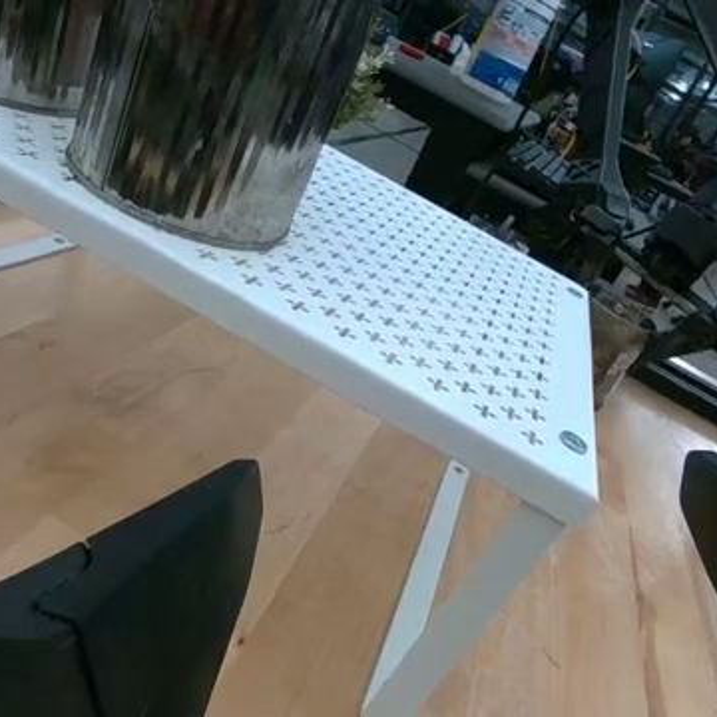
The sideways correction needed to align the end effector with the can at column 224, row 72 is 2.4 inches to the left.
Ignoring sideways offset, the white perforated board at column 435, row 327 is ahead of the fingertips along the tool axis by 4.9 inches.
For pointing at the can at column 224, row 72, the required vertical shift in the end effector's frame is up.
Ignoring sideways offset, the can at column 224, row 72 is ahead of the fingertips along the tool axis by 3.9 inches.
